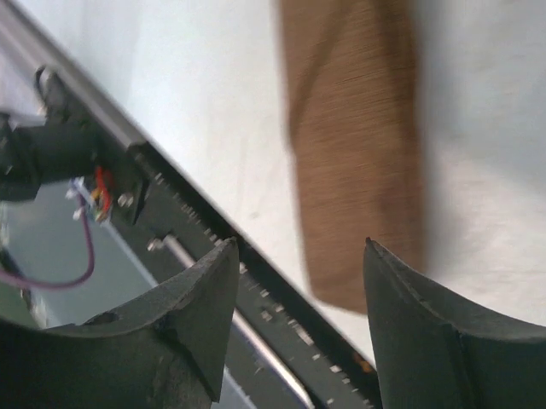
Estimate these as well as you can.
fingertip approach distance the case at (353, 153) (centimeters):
7.0
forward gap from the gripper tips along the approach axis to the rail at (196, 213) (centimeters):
12.4
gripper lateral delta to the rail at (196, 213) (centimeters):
9.6 to the left
